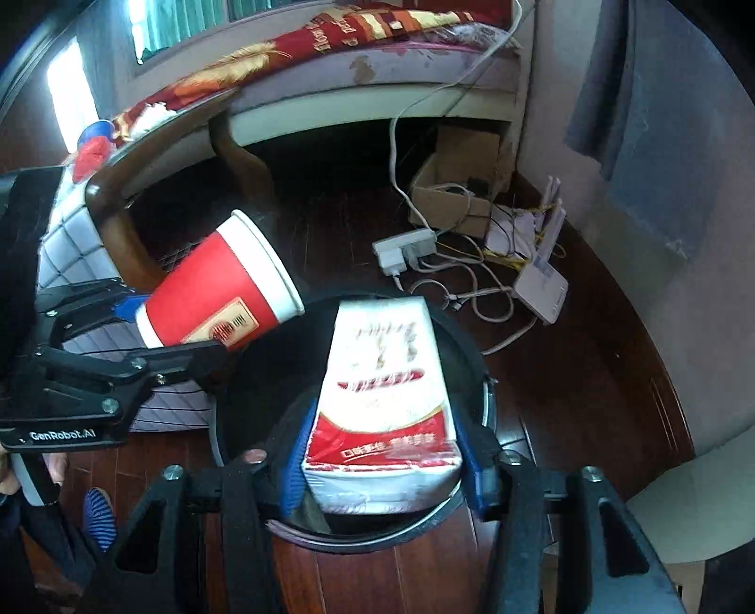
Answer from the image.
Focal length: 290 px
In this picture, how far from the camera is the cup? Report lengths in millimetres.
122
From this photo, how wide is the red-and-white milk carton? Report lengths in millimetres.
48
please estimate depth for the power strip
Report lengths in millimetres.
599
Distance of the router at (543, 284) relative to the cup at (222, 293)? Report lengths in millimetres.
592
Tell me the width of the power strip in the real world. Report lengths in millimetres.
82
